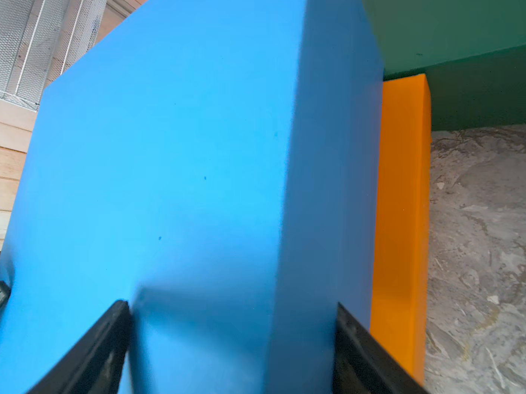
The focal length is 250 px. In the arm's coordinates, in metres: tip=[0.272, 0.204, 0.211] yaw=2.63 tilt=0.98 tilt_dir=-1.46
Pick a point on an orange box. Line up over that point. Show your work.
Orange box: at (397, 327)
Going straight down, the gripper lands at: (230, 315)
Gap right in the picture ≈ 0.039 m
Gap up in the picture ≈ -0.014 m
Picture right, in the arm's axes = (cos(yaw), sin(yaw)) = (cos(2.63), sin(2.63)) = (-0.872, 0.490)
Picture up, in the arm's axes = (-sin(yaw), cos(yaw)) = (-0.490, -0.872)
Move = gap right · picture right + gap up · picture up = 0.039 · (-0.872, 0.490) + (-0.014) · (-0.490, -0.872) = (-0.027, 0.031) m
Goal = tip + move = (0.272, 0.204) + (-0.027, 0.031) = (0.245, 0.235) m
Length of the move = √((-0.027)² + 0.031²) = 0.041 m
Lined up before the move (within 0.02 m)? 0.041 ≥ 0.02, so no
